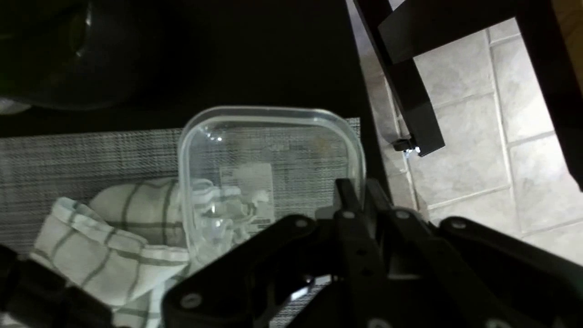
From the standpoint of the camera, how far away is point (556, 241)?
3.485ft

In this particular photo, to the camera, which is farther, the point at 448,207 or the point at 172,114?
the point at 448,207

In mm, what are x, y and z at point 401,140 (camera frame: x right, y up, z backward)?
(315, 72, -971)

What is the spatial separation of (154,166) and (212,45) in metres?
0.11

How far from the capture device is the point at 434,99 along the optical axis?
3.211 feet

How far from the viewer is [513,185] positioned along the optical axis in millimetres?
1020

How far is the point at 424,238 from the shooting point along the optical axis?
0.11m

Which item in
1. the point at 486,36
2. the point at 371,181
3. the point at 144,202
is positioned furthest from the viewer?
the point at 486,36

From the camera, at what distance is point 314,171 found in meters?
0.23

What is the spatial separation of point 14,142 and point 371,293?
0.33 meters

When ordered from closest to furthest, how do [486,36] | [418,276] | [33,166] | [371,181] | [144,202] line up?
1. [418,276]
2. [371,181]
3. [144,202]
4. [33,166]
5. [486,36]

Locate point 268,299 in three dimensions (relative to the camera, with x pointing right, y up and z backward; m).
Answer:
(-0.008, -0.042, -0.104)

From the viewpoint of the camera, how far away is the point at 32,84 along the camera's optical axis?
0.559 feet

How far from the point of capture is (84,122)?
0.908 feet

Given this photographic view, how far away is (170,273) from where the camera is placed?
0.23m

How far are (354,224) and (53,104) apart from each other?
0.584ft

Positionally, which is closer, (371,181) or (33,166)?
(371,181)

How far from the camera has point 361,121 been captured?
0.28 metres

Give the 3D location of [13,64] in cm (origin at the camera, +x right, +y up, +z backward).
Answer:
(-14.1, 5.1, -16.9)

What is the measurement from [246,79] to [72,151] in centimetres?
15.9

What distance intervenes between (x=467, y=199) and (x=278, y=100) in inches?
37.34

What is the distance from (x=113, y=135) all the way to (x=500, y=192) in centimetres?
108.8

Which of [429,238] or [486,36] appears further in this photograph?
[486,36]
